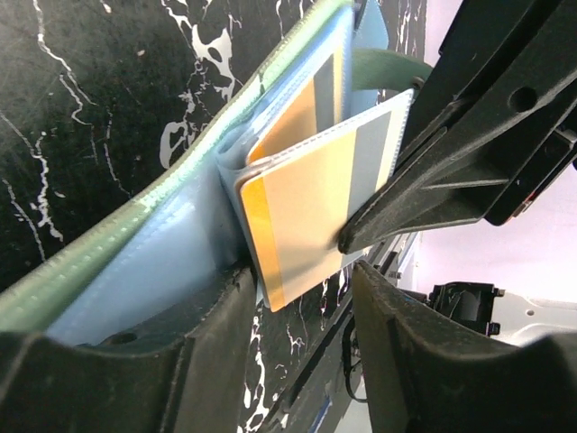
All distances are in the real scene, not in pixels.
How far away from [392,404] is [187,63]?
155mm

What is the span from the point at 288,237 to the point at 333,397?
0.34m

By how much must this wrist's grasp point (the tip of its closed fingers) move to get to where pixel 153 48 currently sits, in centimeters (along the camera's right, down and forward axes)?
(-5.7, -8.4, 0.3)

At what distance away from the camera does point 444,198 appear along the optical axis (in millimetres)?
172

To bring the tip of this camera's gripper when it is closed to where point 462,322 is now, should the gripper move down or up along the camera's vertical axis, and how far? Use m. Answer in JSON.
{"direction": "down", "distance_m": 0.099}

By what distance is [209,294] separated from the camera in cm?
10.6

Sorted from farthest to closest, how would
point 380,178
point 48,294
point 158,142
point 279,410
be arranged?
point 279,410 → point 158,142 → point 380,178 → point 48,294

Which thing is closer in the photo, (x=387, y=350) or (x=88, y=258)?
(x=387, y=350)

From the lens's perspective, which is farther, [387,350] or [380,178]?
[380,178]

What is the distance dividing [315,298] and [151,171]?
0.687ft

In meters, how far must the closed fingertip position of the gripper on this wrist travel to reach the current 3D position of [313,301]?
0.19

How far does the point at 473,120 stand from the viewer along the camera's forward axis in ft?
0.44

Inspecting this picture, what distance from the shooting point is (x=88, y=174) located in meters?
0.14

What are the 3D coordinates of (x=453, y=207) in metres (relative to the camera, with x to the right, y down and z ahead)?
(0.076, -0.004, 0.174)

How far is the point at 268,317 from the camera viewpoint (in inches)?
10.35

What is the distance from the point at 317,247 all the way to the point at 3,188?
0.321ft

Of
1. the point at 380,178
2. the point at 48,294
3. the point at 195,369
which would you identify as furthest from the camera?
the point at 380,178

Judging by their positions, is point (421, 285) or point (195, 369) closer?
point (195, 369)

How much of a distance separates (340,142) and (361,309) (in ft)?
0.15

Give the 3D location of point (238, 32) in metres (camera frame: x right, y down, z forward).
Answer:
(-0.024, -0.091, 0.194)

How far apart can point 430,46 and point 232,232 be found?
58.4 centimetres

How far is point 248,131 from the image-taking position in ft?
0.34

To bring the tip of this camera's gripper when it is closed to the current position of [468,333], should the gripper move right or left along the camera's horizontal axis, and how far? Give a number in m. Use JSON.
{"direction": "right", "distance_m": 0.031}

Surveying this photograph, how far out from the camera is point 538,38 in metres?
0.12

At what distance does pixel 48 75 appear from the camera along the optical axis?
0.395 ft

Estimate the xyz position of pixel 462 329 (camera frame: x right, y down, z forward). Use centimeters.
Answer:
(3.6, 2.3, 7.8)

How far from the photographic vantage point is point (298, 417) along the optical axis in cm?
34.5
